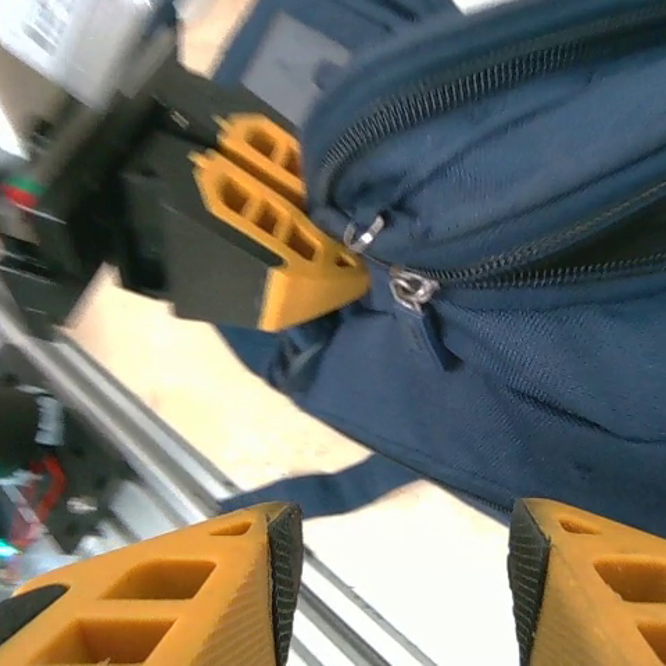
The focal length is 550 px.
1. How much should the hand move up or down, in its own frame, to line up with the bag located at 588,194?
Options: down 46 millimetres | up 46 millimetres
up 46 millimetres
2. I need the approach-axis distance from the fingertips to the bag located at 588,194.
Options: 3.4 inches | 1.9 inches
1.9 inches
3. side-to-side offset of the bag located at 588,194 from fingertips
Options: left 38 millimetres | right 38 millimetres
right 38 millimetres
